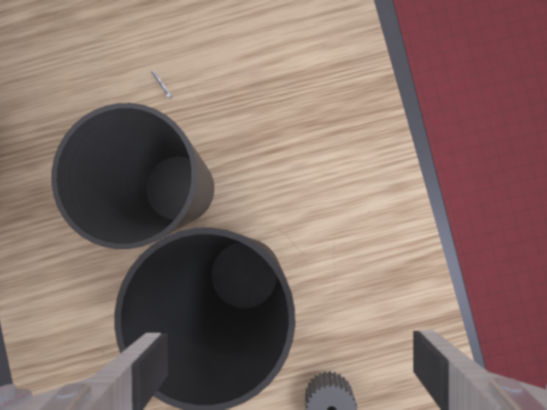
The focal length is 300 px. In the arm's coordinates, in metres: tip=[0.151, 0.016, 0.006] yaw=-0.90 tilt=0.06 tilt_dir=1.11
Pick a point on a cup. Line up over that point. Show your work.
Cup: at (209, 315)
Going straight down, the gripper lands at: (291, 325)
Error right in the image ≈ -0.057 m
Error up in the image ≈ -0.019 m (measured parallel to the ground, though from here the point appears above the landing spot)
Image right, in the arm's axes = (cos(yaw), sin(yaw)) = (cos(-0.90), sin(-0.90)) = (0.622, -0.783)
Image up, in the arm's axes = (-sin(yaw), cos(yaw)) = (0.783, 0.622)
Move = error right · image right + error up · image up = -0.057 · (0.622, -0.783) + (-0.019) · (0.783, 0.622) = (-0.050, 0.033) m
New position = tip + move = (0.151, 0.016) + (-0.050, 0.033) = (0.101, 0.049) m
Distance to move = √((-0.050)² + 0.033²) = 0.060 m
Lined up already (within 0.02 m)? 0.060 ≥ 0.02, so no
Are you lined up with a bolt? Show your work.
Bolt: at (161, 85)
Going straight down, the gripper lands at: (291, 325)
Error right in the image ≈ -0.104 m
Error up in the image ≈ 0.155 m
Image right, in the arm's axes = (cos(yaw), sin(yaw)) = (cos(-0.90), sin(-0.90)) = (0.622, -0.783)
Image up, in the arm's axes = (-sin(yaw), cos(yaw)) = (0.783, 0.622)
Move = error right · image right + error up · image up = -0.104 · (0.622, -0.783) + 0.155 · (0.783, 0.622) = (0.057, 0.178) m
New position = tip + move = (0.151, 0.016) + (0.057, 0.178) = (0.208, 0.194) m
Distance to move = √(0.057² + 0.178²) = 0.187 m
Lined up (within 0.02 m)? 0.187 ≥ 0.02, so no
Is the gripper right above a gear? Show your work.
Gear: at (329, 393)
Going straight down, the gripper lands at: (291, 325)
Error right in the image ≈ 0.025 m
Error up in the image ≈ -0.078 m
Image right, in the arm's axes = (cos(yaw), sin(yaw)) = (cos(-0.90), sin(-0.90)) = (0.622, -0.783)
Image up, in the arm's axes = (-sin(yaw), cos(yaw)) = (0.783, 0.622)
Move = error right · image right + error up · image up = 0.025 · (0.622, -0.783) + (-0.078) · (0.783, 0.622) = (-0.046, -0.068) m
New position = tip + move = (0.151, 0.016) + (-0.046, -0.068) = (0.105, -0.052) m
Distance to move = √((-0.046)² + (-0.068)²) = 0.082 m
Lined up (within 0.02 m)? 0.082 ≥ 0.02, so no
